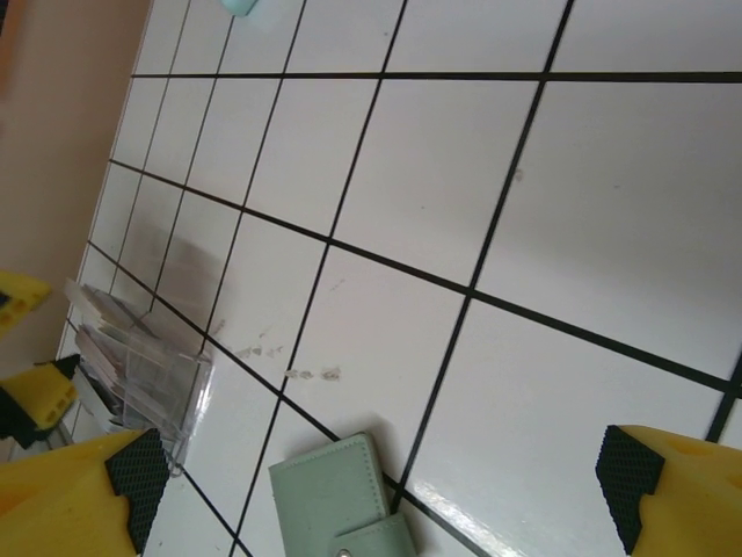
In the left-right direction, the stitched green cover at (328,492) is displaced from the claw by 0.024 m to the left.
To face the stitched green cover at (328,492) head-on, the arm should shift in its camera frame down.
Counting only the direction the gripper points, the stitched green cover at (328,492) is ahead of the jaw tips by 0.090 m.
